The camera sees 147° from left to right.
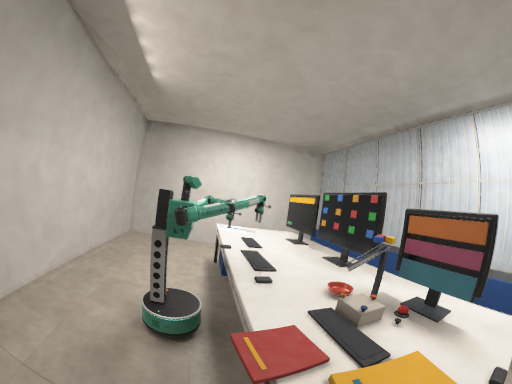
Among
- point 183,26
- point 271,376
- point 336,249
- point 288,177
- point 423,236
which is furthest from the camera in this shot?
point 288,177

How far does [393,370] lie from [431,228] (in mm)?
917

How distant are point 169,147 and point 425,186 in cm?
571.8

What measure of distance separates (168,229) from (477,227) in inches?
81.01

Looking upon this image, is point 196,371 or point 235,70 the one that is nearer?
point 196,371

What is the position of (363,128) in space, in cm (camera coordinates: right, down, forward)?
(219.0, -129.4, 353.0)

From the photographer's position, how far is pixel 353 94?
2.477 m

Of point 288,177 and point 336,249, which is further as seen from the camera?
point 288,177

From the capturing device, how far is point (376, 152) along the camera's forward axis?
11.961 feet

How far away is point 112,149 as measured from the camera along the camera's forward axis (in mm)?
3091

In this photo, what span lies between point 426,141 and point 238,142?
14.641ft

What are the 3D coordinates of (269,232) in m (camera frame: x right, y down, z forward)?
(0.249, 0.746, 3.625)

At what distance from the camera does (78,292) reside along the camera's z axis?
137.6 cm

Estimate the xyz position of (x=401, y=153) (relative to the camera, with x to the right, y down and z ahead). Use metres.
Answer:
(2.694, -0.713, 2.975)

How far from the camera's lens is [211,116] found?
4275 millimetres

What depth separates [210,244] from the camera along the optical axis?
4982mm

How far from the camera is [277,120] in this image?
4.057m

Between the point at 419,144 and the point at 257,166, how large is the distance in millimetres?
4012

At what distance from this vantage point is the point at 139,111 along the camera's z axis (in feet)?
13.014

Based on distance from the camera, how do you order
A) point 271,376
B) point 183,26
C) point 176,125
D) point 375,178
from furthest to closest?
point 176,125 → point 375,178 → point 183,26 → point 271,376

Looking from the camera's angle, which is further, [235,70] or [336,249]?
[336,249]

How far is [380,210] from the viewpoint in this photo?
1521 mm

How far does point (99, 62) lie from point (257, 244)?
3459 millimetres
